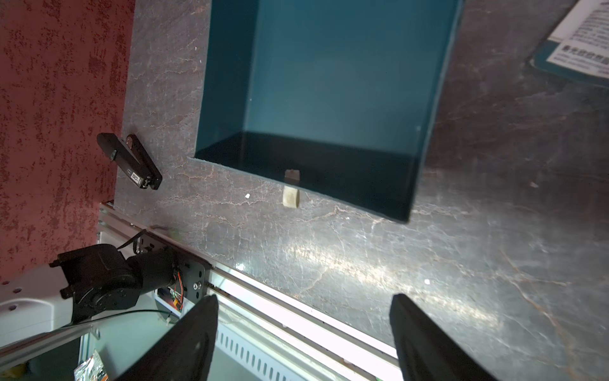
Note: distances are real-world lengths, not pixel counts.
> Could you work out the distance between pixel (545, 93) and pixel (202, 189)?
approximately 447 millimetres
> Report the point-to-point distance between pixel (178, 153) and pixel (175, 269).
approximately 203 millimetres
> Need depth of pixel (545, 93) from the camera.
approximately 188 millimetres
> Work out how far pixel (497, 143) is from pixel (482, 257).
approximately 103 millimetres
